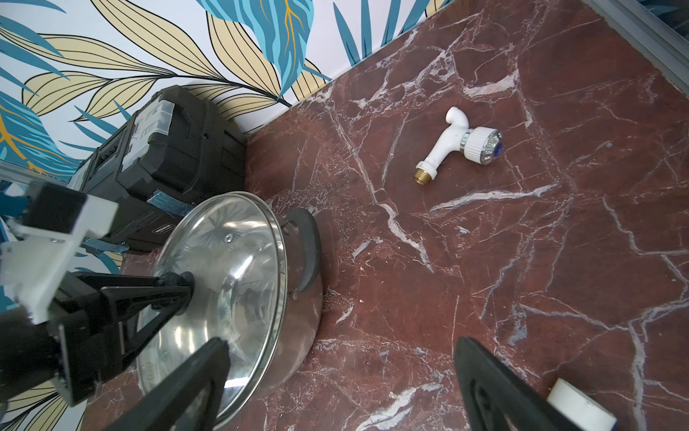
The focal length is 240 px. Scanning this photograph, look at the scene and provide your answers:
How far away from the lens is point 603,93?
267 mm

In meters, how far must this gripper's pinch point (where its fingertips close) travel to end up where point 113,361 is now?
0.212

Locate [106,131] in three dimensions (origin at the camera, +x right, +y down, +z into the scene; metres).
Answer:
(-0.549, -0.177, 0.571)

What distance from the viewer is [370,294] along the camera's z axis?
32.2 cm

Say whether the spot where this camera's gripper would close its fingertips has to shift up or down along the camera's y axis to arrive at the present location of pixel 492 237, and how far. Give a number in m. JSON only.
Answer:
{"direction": "up", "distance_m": 0.024}

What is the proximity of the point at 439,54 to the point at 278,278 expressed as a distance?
1.318 ft

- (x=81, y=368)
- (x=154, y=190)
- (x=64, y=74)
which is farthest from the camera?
(x=64, y=74)

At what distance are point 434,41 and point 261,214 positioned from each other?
0.386 metres

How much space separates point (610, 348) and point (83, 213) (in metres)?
0.444

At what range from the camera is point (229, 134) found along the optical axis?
1.734 ft

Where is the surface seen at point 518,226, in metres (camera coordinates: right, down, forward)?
(0.198, 0.015, 0.266)

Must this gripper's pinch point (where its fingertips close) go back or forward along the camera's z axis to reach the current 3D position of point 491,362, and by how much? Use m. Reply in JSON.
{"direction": "back", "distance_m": 0.020}

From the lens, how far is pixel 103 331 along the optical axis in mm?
187

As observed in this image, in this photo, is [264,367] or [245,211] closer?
[264,367]

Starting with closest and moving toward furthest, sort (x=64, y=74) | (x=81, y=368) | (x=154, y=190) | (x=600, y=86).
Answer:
1. (x=81, y=368)
2. (x=600, y=86)
3. (x=154, y=190)
4. (x=64, y=74)

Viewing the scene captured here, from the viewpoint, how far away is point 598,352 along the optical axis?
20.8 centimetres

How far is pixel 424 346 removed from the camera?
10.75 inches

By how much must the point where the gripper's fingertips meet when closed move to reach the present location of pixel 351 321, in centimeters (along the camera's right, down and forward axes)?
(1.7, 8.5, 22.7)

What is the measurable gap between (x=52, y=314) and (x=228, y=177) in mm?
345

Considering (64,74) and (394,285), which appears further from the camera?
(64,74)

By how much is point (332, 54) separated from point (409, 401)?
21.58 inches

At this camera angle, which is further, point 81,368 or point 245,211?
point 245,211

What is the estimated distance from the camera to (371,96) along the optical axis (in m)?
0.434

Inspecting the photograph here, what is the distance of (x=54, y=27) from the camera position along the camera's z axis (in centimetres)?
40.0

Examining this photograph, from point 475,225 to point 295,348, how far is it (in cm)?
24.9

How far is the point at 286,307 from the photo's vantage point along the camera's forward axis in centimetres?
24.1

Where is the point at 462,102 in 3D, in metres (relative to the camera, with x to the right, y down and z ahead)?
(0.176, -0.145, 0.344)
